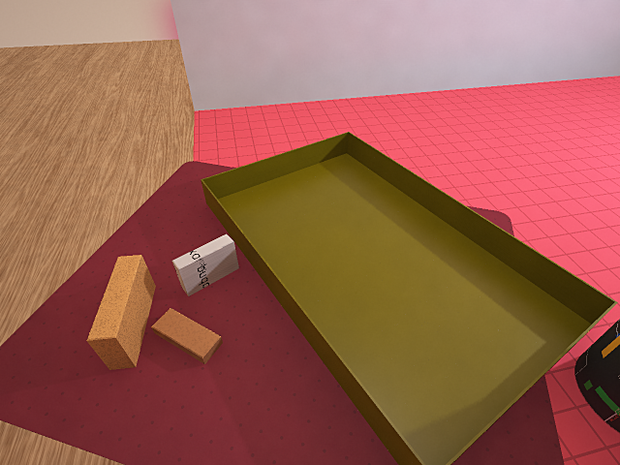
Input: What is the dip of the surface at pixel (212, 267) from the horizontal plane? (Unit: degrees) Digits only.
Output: 90
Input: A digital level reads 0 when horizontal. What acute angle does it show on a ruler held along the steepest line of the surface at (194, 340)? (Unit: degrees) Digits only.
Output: 0
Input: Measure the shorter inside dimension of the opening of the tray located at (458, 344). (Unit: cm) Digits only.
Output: 21.4
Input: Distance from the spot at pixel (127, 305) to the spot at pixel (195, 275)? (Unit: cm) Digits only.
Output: 6.3
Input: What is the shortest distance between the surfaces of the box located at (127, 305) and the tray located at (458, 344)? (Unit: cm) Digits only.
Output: 8.8
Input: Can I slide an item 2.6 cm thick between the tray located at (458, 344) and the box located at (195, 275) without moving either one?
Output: no
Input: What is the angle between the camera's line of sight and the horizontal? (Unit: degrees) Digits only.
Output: 43
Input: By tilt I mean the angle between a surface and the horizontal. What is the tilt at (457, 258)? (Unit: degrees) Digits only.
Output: 0
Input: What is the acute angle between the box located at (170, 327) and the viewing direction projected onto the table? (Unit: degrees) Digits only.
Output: 61
